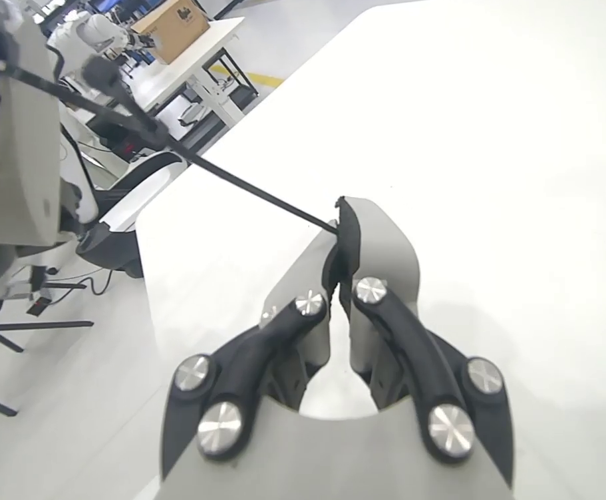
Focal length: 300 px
(1) How far do you reckon the table located at 547,122 is from point 287,382?
(A) 0.50 m
(B) 0.26 m
(C) 0.07 m
(D) 0.14 m
Solution: (B) 0.26 m
(2) which one is more distant the table located at 547,122 or point 428,129
(A) point 428,129
(B) the table located at 547,122
Solution: (A) point 428,129
(3) Compare the depth of point 476,68 and point 287,382. Which is farther?
(A) point 476,68
(B) point 287,382
Solution: (A) point 476,68
(4) Give me the range from the camera to point 359,280.
(A) 0.33 m
(B) 0.09 m
(C) 0.22 m
(D) 0.14 m
Solution: (B) 0.09 m
(5) Is the gap between the camera and point 411,10 smaller than 0.6 m?
(A) Yes
(B) No
Solution: (A) Yes
(6) Does point 451,56 lie beyond 0.5 m of the camera?
(A) Yes
(B) No
Solution: (B) No
(7) What is the distance between the camera and point 433,19?
(A) 0.35 m
(B) 0.51 m
Solution: (A) 0.35 m
